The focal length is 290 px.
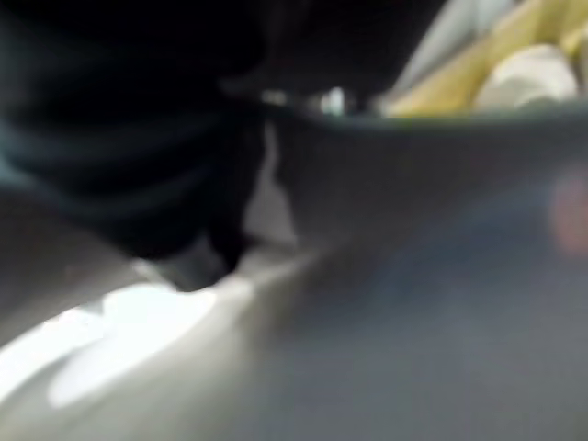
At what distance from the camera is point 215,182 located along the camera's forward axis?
0.243 ft

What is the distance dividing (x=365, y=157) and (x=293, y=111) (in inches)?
0.94

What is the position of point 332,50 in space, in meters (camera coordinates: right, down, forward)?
(0.012, -0.042, 0.066)

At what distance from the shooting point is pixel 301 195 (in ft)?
0.279

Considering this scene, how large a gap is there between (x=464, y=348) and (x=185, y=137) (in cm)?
7.5

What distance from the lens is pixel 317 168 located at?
8.3 cm

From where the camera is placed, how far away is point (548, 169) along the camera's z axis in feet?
0.258

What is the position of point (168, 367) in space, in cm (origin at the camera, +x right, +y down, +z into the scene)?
(-3.2, 3.8, 8.4)

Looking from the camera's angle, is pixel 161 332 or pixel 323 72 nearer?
pixel 323 72

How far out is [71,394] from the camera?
8.7 centimetres

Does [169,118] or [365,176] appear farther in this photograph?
[365,176]

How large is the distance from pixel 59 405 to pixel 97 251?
0.046 meters

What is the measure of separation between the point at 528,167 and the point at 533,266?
30mm

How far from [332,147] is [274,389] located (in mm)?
64

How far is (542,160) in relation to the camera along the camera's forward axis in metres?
0.080

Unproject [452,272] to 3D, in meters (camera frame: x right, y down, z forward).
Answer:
(0.044, 0.010, 0.075)

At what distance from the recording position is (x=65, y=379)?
3.70 inches

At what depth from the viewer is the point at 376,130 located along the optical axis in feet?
0.263

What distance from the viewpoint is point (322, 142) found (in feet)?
0.265

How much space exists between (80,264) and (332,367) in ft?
0.268

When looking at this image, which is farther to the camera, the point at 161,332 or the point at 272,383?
the point at 161,332
